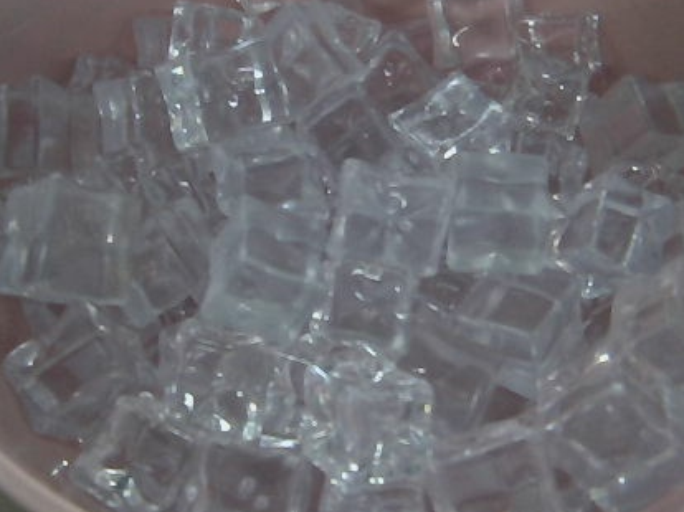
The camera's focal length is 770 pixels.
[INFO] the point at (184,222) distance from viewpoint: 17.7cm.
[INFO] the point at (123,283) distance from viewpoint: 16.4cm.
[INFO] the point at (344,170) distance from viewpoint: 18.4cm.
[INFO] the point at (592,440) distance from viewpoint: 14.9cm.
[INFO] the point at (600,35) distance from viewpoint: 21.5cm.
